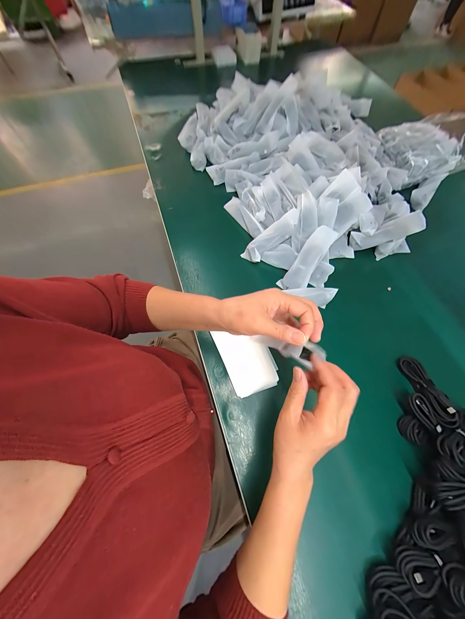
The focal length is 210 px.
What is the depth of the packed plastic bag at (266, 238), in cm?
47.4
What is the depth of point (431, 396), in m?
0.35
